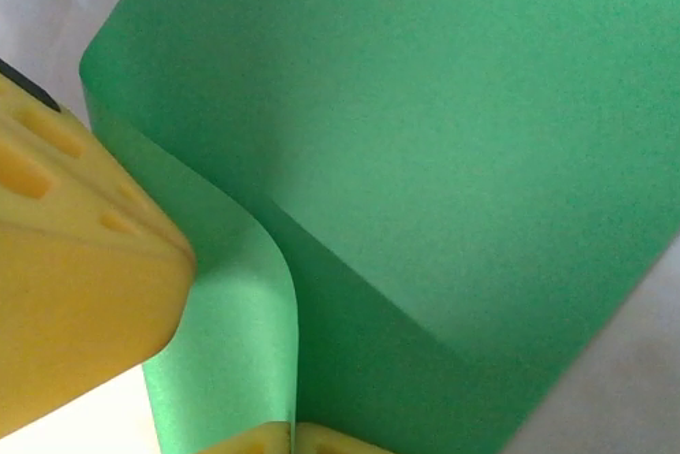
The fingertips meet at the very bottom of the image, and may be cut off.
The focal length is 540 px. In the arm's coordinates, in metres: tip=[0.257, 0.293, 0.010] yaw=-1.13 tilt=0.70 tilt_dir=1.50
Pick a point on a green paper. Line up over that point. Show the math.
Green paper: at (463, 111)
Where the gripper would land: (295, 446)
Gap right in the picture ≈ 0.028 m
Gap up in the picture ≈ 0.055 m
Picture right, in the arm's axes = (cos(yaw), sin(yaw)) = (cos(-1.13), sin(-1.13)) = (0.427, -0.904)
Picture up, in the arm's axes = (-sin(yaw), cos(yaw)) = (0.904, 0.427)
Move = gap right · picture right + gap up · picture up = 0.028 · (0.427, -0.904) + 0.055 · (0.904, 0.427) = (0.062, -0.002) m
Target = tip + move = (0.257, 0.293) + (0.062, -0.002) = (0.319, 0.291) m
Distance to move = √(0.062² + (-0.002)²) = 0.062 m
Lined up before moving (within 0.02 m)? 0.062 ≥ 0.02, so no
